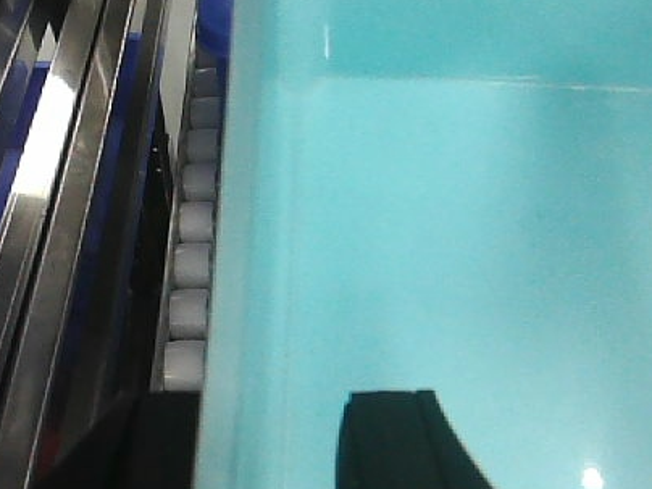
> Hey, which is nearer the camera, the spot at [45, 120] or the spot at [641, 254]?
the spot at [641, 254]
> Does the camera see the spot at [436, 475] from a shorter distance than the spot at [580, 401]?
yes
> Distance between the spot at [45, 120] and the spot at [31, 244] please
12.4 cm
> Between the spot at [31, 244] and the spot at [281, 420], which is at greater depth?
the spot at [31, 244]
